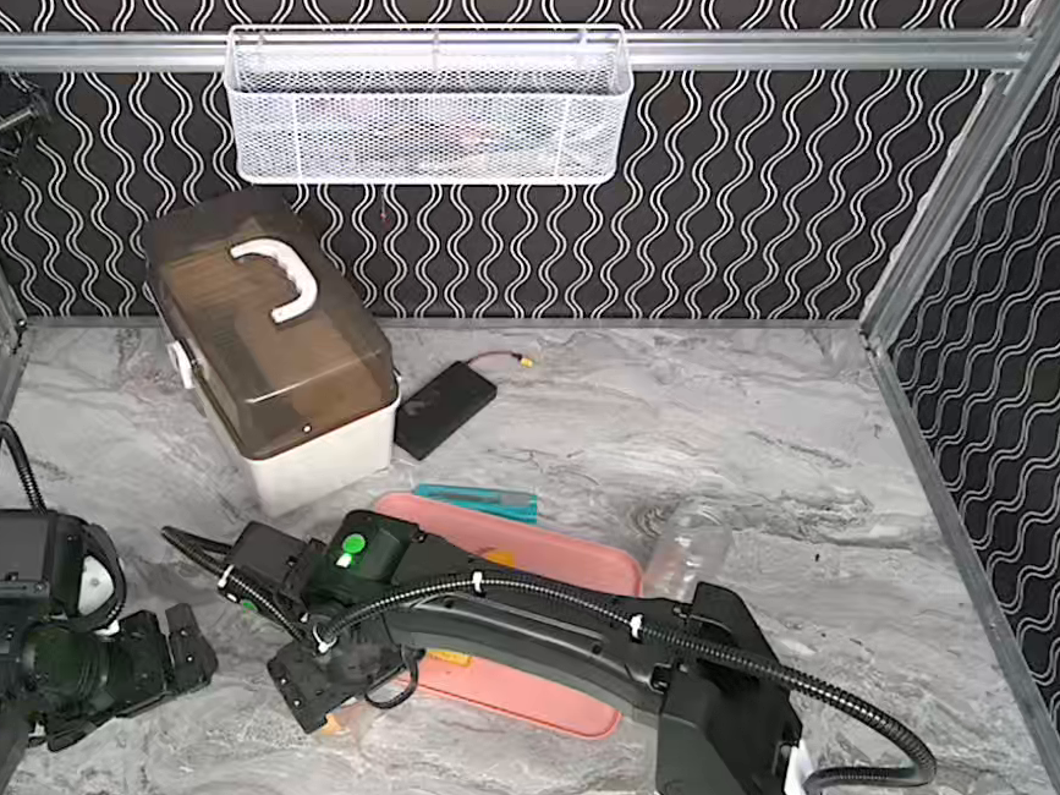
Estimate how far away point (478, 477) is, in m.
1.077
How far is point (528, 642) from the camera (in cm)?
53.8
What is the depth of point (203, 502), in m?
1.055
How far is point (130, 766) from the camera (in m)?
0.866
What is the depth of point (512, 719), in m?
0.885
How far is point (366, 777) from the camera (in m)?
0.864
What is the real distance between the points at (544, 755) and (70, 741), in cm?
43.7
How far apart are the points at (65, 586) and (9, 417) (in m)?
0.607
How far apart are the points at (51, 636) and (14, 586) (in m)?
0.054
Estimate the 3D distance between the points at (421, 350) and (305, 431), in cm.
31.8
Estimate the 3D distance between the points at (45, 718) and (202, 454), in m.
0.460
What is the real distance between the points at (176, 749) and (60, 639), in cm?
36.7
